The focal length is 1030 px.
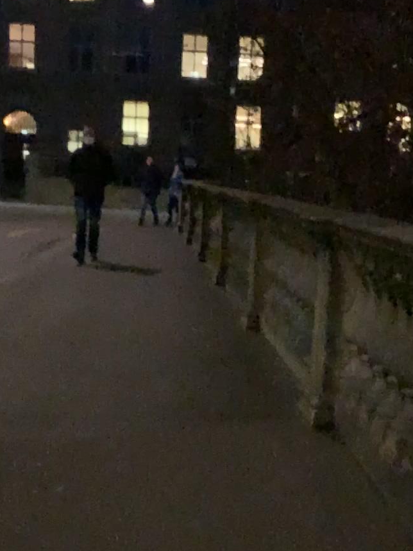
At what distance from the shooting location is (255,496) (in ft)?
13.2

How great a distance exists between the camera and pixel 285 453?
15.1 feet

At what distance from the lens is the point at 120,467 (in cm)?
437

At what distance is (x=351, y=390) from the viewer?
4.81 metres
